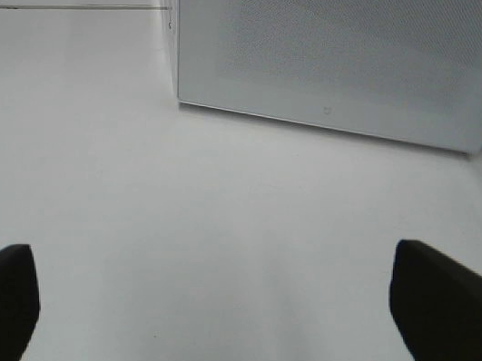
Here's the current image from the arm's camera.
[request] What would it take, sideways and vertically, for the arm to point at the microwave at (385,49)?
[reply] 168 mm to the right, then 17 mm up
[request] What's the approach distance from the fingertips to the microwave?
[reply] roughly 342 mm
